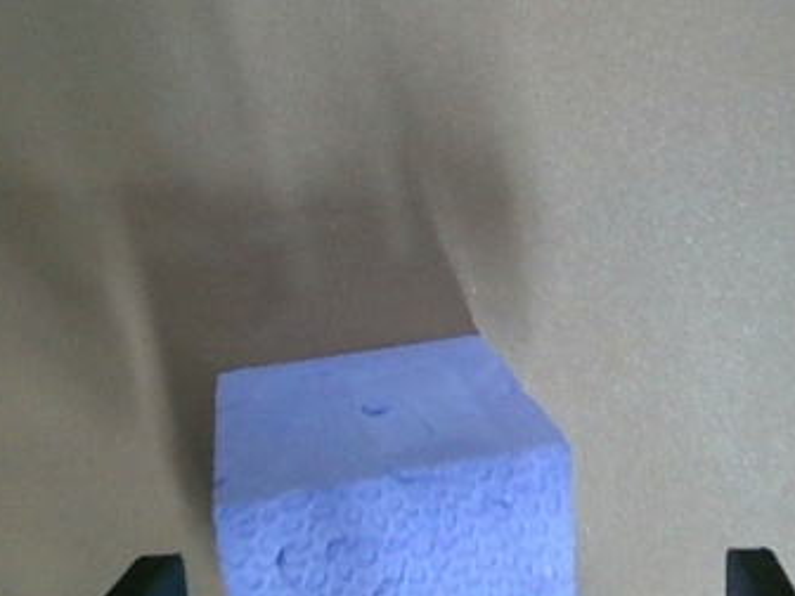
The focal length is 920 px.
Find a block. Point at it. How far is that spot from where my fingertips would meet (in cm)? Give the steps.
Where the fingertips would meet: at (458, 561), depth ≈ 16.4 cm
Block: at (396, 530), depth ≈ 15.1 cm
Ahead = object depth - fingertip depth = 15.1 - 16.4 = -1.3 cm
Right of the fingertips ≈ -1.0 cm
Down from the fingertips ≈ -1.0 cm
Total distance = sqrt(ahead^2 + right^2 + down^2) = sqrt((-1.3)^2 + (-1.0)^2 + (-1.0)^2) = 1.9 cm
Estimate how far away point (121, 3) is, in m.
0.19
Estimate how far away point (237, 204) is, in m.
0.20
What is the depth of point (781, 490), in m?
0.23
